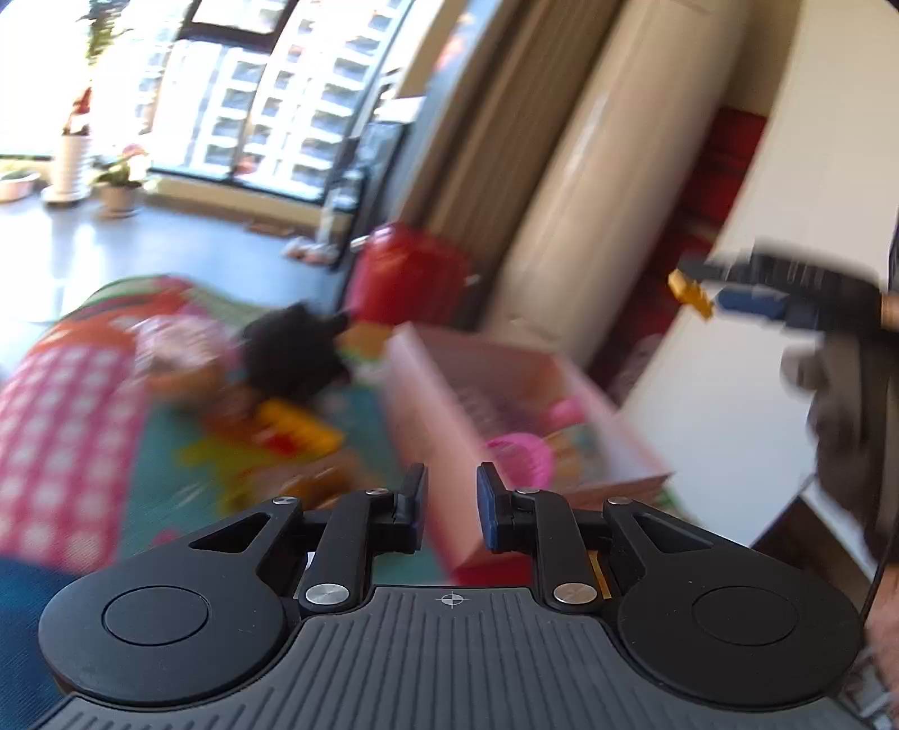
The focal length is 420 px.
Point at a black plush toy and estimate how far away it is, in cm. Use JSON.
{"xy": [291, 358], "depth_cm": 27.5}
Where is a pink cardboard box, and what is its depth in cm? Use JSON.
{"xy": [457, 450], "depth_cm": 24.8}
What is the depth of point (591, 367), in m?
1.284
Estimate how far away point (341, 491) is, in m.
0.243
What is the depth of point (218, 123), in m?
2.354
